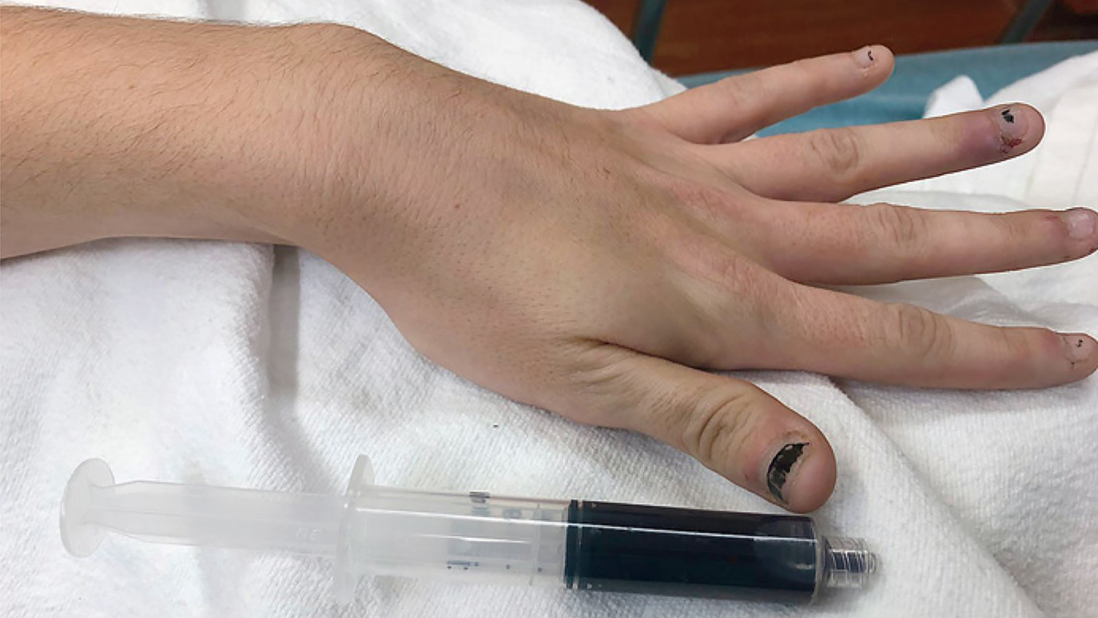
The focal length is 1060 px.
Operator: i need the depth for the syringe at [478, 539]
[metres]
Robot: It's about 0.21 metres away.
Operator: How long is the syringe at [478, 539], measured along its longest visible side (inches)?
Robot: It's 6 inches long.
